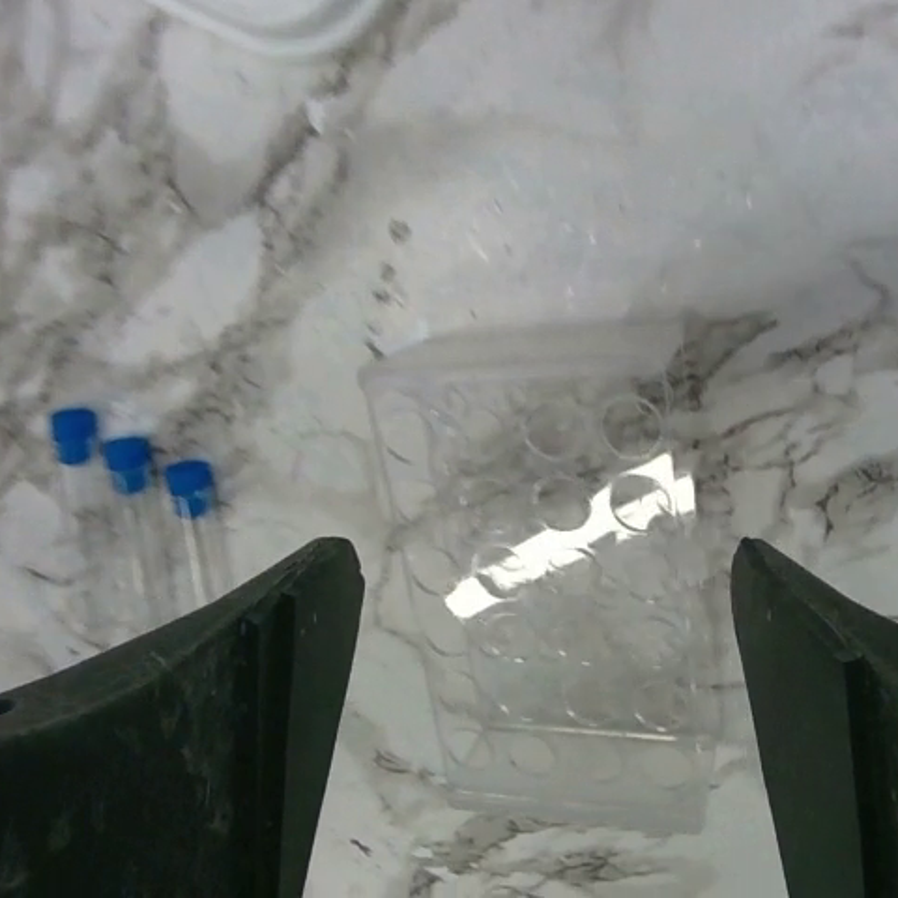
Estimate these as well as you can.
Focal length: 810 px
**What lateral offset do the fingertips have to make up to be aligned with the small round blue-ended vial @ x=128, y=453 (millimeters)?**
138 to the left

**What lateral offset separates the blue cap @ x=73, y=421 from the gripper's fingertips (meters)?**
0.157 to the left

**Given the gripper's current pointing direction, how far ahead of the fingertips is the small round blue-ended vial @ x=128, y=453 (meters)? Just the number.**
0.087

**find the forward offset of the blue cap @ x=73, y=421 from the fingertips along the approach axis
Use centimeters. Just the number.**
9.6

